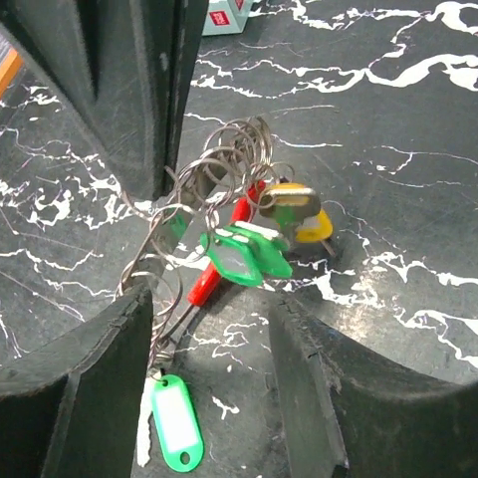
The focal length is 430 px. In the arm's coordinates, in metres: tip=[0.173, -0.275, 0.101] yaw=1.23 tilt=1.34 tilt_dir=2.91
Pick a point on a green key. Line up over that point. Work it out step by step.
Green key: pixel (231, 251)
Going straight down, the gripper lands at: (278, 344)
Offset right in the image ~ -0.001 m
Offset up in the image ~ 0.026 m
Image right, in the arm's axes = (cos(yaw), sin(yaw)) = (cos(1.23), sin(1.23)) = (0.334, 0.942)
Image up, in the arm's axes = (-sin(yaw), cos(yaw)) = (-0.942, 0.334)
Move = offset right * image right + offset up * image up = -0.001 * (0.334, 0.942) + 0.026 * (-0.942, 0.334) = (-0.025, 0.008) m
Goal = tip + move = (0.173, -0.275) + (-0.025, 0.008) = (0.148, -0.267) m
Length of the move = sqrt((-0.025)**2 + 0.008**2) = 0.026 m
Already lined up (within 0.02 m)? 0.026 >= 0.02, so no
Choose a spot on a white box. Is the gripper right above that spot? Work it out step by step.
White box: pixel (225, 22)
Going straight down, the gripper lands at: (278, 344)
Offset right in the image ~ -0.021 m
Offset up in the image ~ 0.233 m
Image right, in the arm's axes = (cos(yaw), sin(yaw)) = (cos(1.23), sin(1.23)) = (0.334, 0.942)
Image up, in the arm's axes = (-sin(yaw), cos(yaw)) = (-0.942, 0.334)
Move = offset right * image right + offset up * image up = -0.021 * (0.334, 0.942) + 0.233 * (-0.942, 0.334) = (-0.226, 0.058) m
Goal = tip + move = (0.173, -0.275) + (-0.226, 0.058) = (-0.053, -0.217) m
Length of the move = sqrt((-0.226)**2 + 0.058**2) = 0.233 m
Lined up (within 0.02 m)? 0.233 >= 0.02, so no
